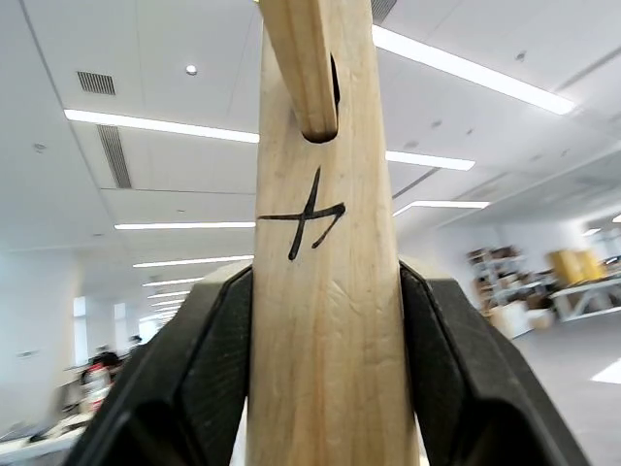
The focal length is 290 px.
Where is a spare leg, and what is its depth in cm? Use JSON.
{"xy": [324, 194], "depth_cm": 8.7}
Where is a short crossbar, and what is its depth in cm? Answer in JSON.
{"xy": [302, 58], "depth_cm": 6.8}
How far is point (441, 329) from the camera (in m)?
0.06
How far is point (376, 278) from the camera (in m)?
0.08
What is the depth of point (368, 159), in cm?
9.0
